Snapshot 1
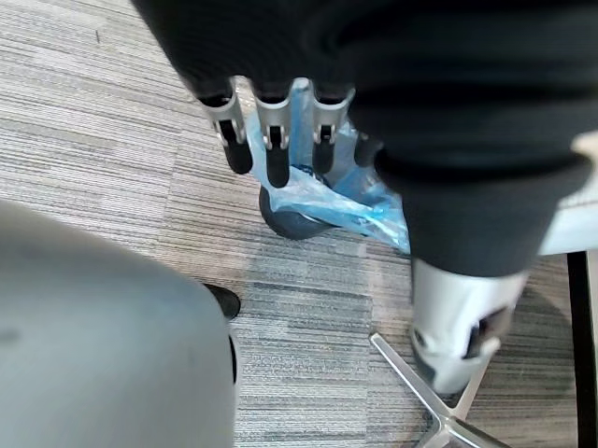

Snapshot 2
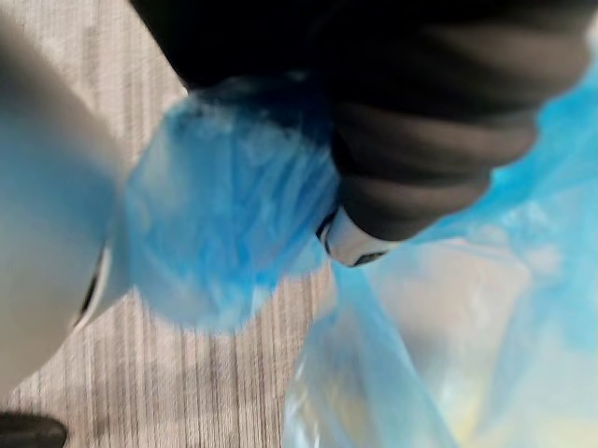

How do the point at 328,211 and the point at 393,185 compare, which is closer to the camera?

point at 393,185

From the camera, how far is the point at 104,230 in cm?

8.4

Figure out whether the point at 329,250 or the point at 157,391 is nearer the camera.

point at 329,250

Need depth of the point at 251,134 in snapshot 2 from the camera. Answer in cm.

7.7

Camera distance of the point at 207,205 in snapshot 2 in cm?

8.6

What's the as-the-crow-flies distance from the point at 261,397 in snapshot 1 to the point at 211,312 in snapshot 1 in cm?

46.8

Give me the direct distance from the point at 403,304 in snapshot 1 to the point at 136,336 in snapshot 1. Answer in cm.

64.1

